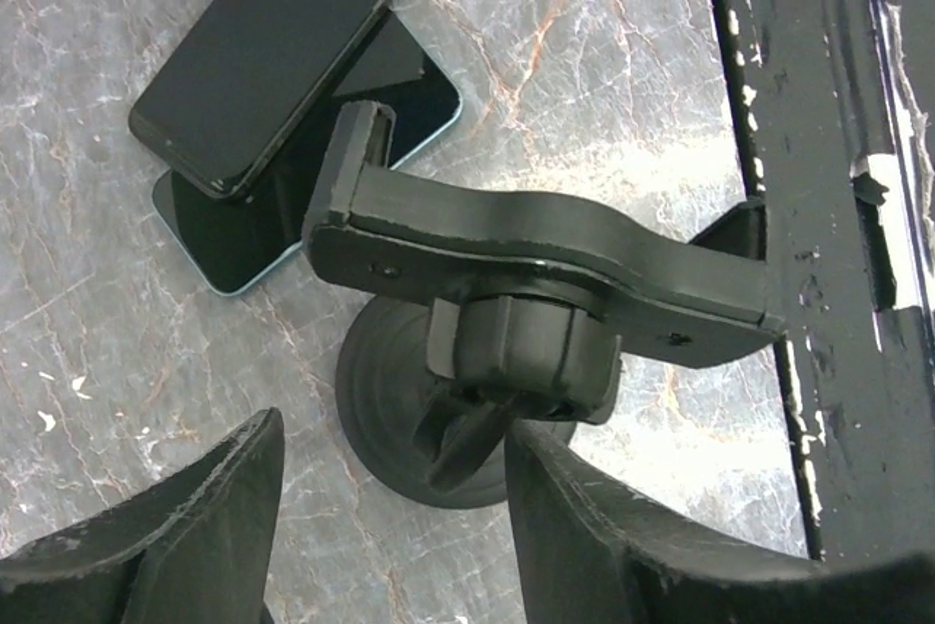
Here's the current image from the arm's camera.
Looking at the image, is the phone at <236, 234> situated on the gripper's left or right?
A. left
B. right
A

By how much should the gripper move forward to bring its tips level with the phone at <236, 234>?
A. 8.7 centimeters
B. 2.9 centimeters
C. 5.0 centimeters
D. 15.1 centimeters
D

